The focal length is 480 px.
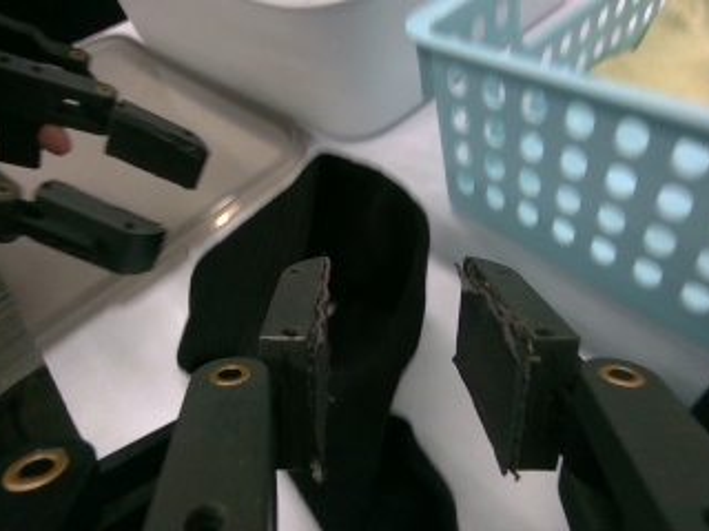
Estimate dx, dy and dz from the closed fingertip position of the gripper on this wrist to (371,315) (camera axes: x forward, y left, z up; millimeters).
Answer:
(72, 2, -13)

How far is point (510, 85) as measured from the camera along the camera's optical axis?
14.6cm

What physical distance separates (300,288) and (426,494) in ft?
0.289

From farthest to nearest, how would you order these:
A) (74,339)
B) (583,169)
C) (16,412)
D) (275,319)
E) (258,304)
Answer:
(16,412) → (74,339) → (258,304) → (583,169) → (275,319)

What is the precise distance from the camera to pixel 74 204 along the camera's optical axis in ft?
0.485

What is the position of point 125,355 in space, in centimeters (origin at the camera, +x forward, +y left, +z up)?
(20.1, 9.6, -3.8)

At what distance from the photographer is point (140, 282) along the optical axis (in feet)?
0.743

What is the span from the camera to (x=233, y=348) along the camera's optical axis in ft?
0.582

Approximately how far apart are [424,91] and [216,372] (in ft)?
0.471

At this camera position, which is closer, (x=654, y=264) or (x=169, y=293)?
(x=654, y=264)

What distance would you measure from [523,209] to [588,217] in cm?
2.7

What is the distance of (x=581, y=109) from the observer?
0.132 m

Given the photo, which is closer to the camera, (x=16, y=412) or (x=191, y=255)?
(x=191, y=255)

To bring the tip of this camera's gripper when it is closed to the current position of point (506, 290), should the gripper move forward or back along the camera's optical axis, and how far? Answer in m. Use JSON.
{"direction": "back", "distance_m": 0.027}

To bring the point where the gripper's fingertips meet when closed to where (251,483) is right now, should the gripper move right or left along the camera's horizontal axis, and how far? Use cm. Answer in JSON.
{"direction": "left", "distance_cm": 1.9}

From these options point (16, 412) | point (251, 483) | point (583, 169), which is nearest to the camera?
point (251, 483)

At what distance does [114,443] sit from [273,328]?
13.7 cm

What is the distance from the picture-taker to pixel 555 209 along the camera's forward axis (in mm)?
165

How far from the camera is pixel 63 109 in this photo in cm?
18.6

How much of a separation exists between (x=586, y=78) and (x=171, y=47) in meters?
0.330

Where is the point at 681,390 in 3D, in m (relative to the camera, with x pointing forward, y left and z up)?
(0.148, -0.101, -0.039)

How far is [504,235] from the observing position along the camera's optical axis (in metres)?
0.200

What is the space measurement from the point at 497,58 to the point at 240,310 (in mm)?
122

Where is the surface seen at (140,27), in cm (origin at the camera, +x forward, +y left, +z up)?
(38.4, 17.2, 19.2)

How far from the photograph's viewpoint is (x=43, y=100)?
18.1cm

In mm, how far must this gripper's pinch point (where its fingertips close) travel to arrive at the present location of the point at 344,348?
71

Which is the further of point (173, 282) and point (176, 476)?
point (173, 282)
